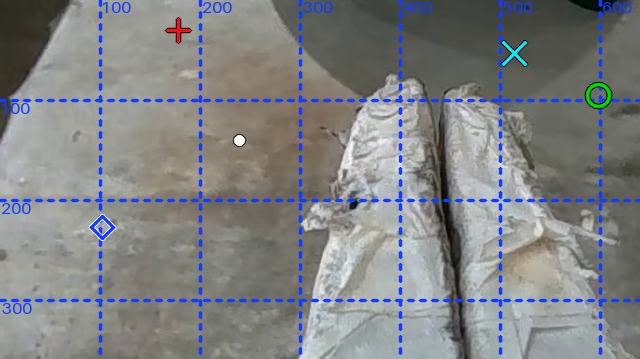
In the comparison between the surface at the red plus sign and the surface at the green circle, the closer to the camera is the surface at the green circle.
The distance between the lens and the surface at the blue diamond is 921mm.
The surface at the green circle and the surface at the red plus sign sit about 607mm from each other.
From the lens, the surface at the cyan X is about 1003mm away.
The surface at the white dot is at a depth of 975mm.
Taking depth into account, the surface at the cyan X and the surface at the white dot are 388mm apart.
